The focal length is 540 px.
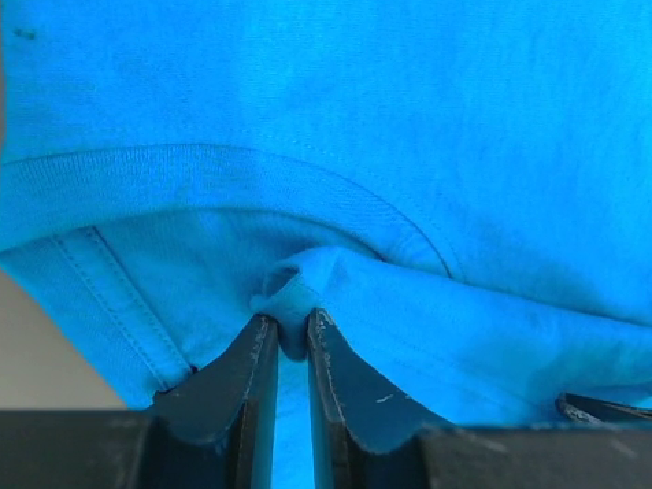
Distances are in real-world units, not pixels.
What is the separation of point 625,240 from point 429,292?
8.6 cm

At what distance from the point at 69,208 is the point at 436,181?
0.340 feet

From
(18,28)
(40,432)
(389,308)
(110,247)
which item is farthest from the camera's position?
(389,308)

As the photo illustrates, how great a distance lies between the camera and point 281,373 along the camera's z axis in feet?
0.538

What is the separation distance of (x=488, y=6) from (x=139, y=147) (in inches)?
4.02

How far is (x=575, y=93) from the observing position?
0.567 ft

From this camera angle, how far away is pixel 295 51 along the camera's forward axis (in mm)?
137

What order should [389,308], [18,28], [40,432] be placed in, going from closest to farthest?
[40,432] < [18,28] < [389,308]

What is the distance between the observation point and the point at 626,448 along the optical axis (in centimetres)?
3.4

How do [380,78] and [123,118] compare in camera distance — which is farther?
[380,78]

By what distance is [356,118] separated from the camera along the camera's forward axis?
0.489 feet

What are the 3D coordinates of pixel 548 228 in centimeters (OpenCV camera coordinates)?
(7.5, -0.6, 18.7)

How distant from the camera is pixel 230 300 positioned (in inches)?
5.95

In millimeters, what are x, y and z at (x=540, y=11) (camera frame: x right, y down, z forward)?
(61, -67, 158)

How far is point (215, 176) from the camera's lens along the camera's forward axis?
13.7 centimetres

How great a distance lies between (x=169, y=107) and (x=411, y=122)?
0.068 meters

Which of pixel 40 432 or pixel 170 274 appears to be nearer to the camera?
pixel 40 432

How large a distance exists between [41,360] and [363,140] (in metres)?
0.111

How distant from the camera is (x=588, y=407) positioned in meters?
0.211

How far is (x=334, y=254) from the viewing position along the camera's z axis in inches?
6.08

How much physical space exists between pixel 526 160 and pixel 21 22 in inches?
5.75

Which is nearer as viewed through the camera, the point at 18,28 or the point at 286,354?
the point at 18,28

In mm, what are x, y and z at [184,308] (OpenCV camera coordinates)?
(-40, 18, 149)
